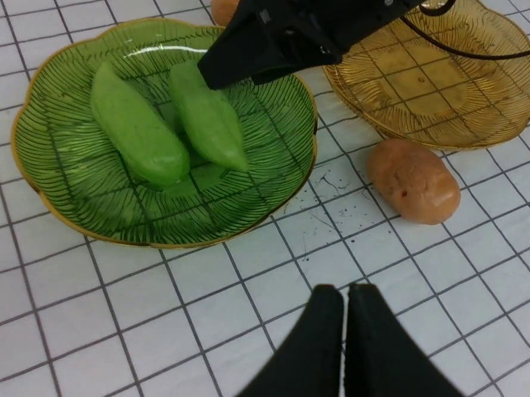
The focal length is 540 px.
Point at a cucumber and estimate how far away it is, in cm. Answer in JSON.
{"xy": [152, 149], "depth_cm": 43.2}
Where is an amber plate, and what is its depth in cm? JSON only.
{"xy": [450, 102], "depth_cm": 59.2}
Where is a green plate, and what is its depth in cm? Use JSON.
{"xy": [107, 203], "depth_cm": 44.5}
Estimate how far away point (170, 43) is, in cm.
51.4
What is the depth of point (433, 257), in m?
0.478
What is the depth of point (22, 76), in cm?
50.4
